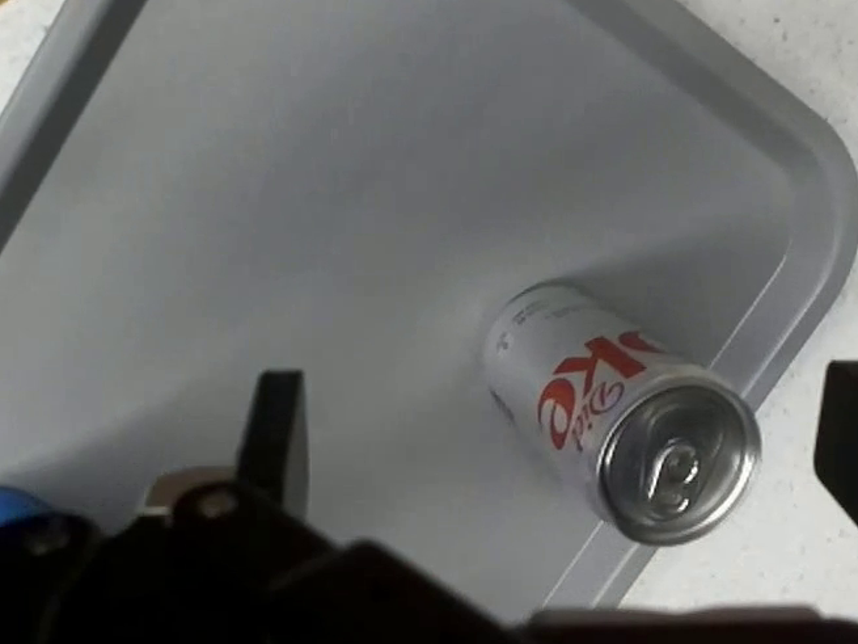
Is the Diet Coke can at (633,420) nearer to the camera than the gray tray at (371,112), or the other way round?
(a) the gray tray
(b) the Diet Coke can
b
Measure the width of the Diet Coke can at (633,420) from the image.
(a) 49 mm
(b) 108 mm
a
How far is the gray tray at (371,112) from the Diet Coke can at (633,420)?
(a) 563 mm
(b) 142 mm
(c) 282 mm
b
